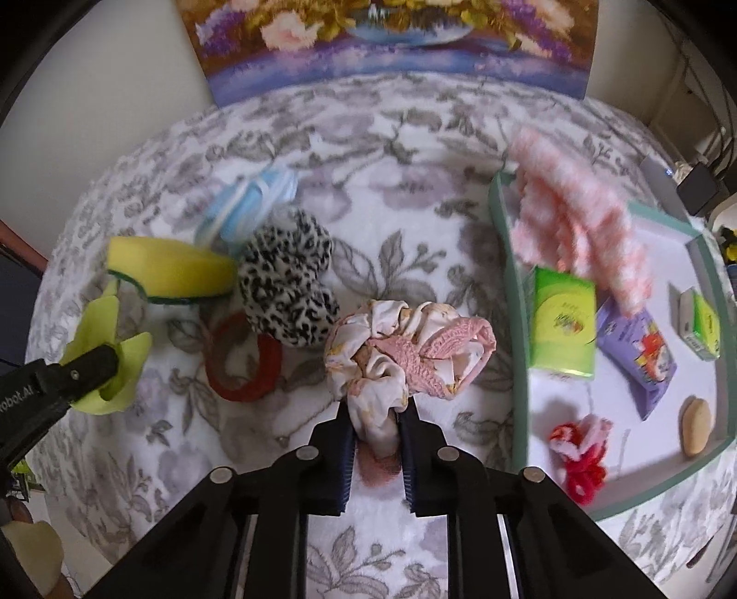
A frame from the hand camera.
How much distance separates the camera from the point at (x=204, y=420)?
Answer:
about 16.8 cm
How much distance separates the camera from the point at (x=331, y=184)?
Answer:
about 21.5 cm
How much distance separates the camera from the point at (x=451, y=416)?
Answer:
about 15.5 cm
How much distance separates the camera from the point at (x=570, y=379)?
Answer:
about 14.8 cm
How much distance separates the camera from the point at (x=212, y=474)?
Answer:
about 6.3 cm
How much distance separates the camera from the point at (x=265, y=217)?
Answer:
about 17.4 cm
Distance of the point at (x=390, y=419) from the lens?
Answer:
about 9.6 cm
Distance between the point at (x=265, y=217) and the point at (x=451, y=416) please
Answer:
about 17.6 cm
